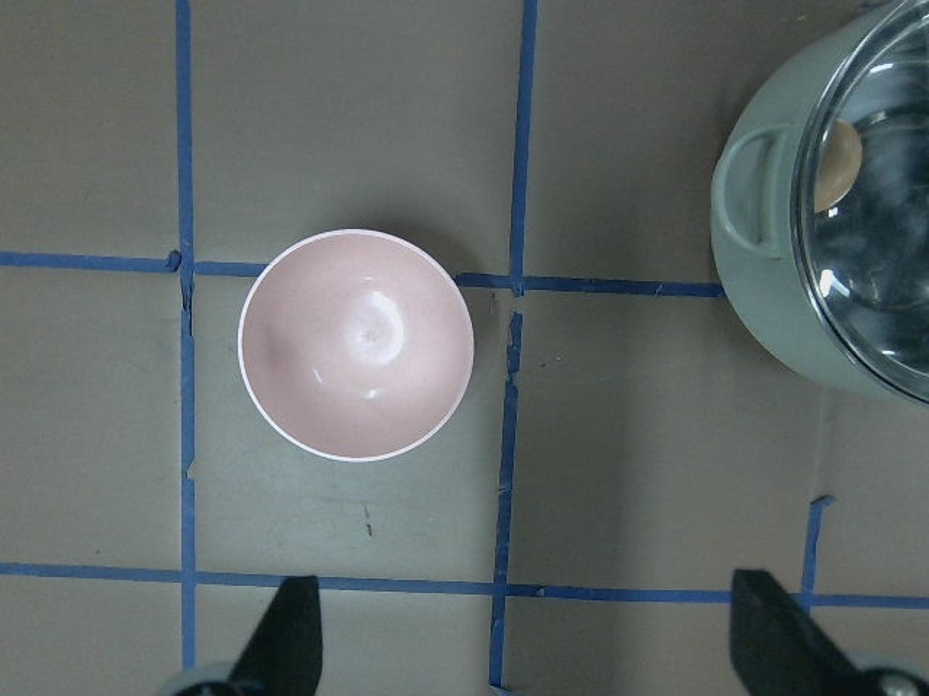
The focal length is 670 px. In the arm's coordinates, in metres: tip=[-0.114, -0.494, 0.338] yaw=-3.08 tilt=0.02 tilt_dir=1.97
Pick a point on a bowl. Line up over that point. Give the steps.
Bowl: at (356, 337)
Going straight down, the gripper lands at: (482, 370)
Offset right in the picture ~ -0.092 m
Offset up in the picture ~ 0.027 m
Picture right, in the arm's axes = (cos(yaw), sin(yaw)) = (cos(-3.08), sin(-3.08)) = (-0.998, -0.062)
Picture up, in the arm's axes = (-sin(yaw), cos(yaw)) = (0.062, -0.998)
Move = offset right * picture right + offset up * picture up = -0.092 * (-0.998, -0.062) + 0.027 * (0.062, -0.998) = (0.093, -0.021) m
Target = tip + move = (-0.114, -0.494) + (0.093, -0.021) = (-0.021, -0.515) m
Length of the move = sqrt(0.093**2 + (-0.021)**2) = 0.095 m
Already lined up (within 0.02 m)? 0.095 >= 0.02, so no
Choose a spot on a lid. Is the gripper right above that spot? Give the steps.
Lid: at (862, 177)
Going straight down, the gripper lands at: (482, 370)
Offset right in the picture ~ 0.254 m
Offset up in the picture ~ 0.134 m
Picture right, in the arm's axes = (cos(yaw), sin(yaw)) = (cos(-3.08), sin(-3.08)) = (-0.998, -0.062)
Picture up, in the arm's axes = (-sin(yaw), cos(yaw)) = (0.062, -0.998)
Move = offset right * picture right + offset up * picture up = 0.254 * (-0.998, -0.062) + 0.134 * (0.062, -0.998) = (-0.245, -0.149) m
Target = tip + move = (-0.114, -0.494) + (-0.245, -0.149) = (-0.359, -0.643) m
Length of the move = sqrt((-0.245)**2 + (-0.149)**2) = 0.287 m
Lined up (within 0.02 m)? 0.287 >= 0.02, so no
